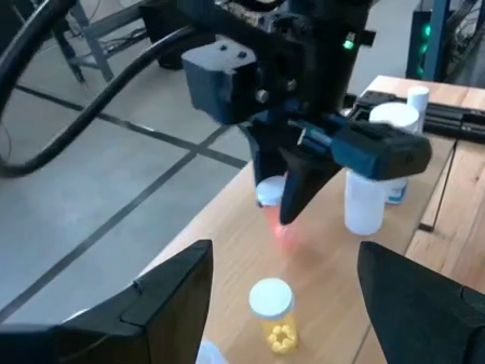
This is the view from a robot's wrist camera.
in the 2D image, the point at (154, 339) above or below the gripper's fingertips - Below.
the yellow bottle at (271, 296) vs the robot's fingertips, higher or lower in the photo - Lower.
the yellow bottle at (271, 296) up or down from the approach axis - Down.
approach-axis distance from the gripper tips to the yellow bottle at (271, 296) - 8 centimeters.
